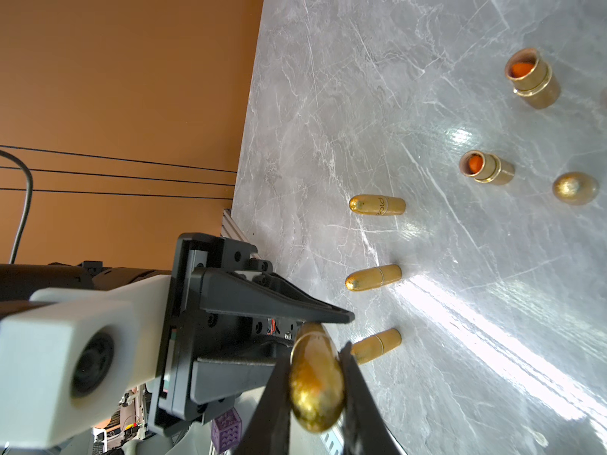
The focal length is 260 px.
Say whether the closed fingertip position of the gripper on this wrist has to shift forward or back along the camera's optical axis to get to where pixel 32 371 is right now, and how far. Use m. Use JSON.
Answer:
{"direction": "back", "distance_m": 0.024}

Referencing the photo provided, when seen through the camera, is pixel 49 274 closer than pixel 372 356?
Yes

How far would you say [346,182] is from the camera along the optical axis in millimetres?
335

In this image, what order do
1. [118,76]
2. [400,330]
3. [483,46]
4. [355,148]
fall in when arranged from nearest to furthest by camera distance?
1. [483,46]
2. [400,330]
3. [355,148]
4. [118,76]

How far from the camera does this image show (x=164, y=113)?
1.814 ft

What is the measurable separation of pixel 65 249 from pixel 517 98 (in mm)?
780

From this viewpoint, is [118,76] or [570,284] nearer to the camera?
[570,284]

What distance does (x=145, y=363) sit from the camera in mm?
137

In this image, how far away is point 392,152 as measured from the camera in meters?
0.28

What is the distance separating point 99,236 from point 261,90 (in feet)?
1.53

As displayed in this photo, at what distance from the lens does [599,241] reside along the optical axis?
154 mm

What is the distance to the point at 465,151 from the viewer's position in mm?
217

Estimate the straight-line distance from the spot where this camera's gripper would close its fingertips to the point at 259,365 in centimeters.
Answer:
4.6

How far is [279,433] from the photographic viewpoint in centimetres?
6.8

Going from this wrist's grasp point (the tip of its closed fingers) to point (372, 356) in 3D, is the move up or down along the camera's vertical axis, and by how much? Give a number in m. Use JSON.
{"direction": "down", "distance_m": 0.068}

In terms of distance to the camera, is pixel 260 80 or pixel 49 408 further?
pixel 260 80

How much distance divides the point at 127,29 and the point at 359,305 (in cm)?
59.2

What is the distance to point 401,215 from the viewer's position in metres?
0.27

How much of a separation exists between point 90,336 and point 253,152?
51.8 centimetres

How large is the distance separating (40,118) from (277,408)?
25.05 inches

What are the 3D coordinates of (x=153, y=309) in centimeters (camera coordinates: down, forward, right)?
(4.0, 14.0, -7.8)

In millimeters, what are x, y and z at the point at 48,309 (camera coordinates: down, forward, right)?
(23, 81, -76)

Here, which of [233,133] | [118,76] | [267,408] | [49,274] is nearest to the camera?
[267,408]

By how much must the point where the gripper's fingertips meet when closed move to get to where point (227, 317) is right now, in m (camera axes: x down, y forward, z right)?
(0.002, 0.062, -0.051)

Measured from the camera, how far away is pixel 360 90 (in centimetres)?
31.3

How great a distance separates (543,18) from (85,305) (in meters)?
0.31

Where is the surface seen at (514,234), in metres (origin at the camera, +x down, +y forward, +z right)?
(0.005, 0.190, 0.165)
